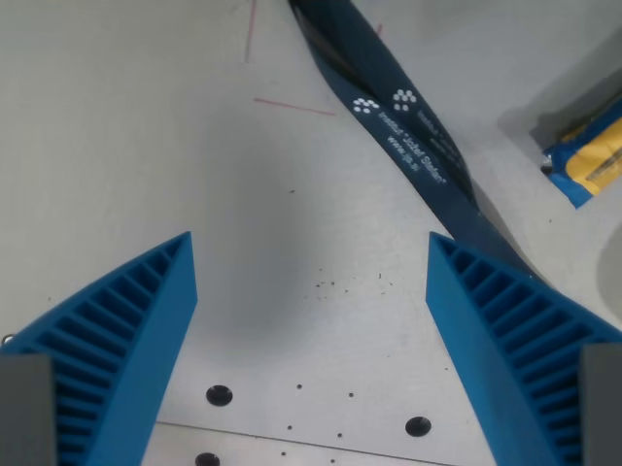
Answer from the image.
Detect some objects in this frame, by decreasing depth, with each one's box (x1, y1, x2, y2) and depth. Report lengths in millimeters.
- blue yellow snack package: [545, 98, 622, 208]; 303 mm
- dark blue lanyard: [290, 0, 536, 277]; 301 mm

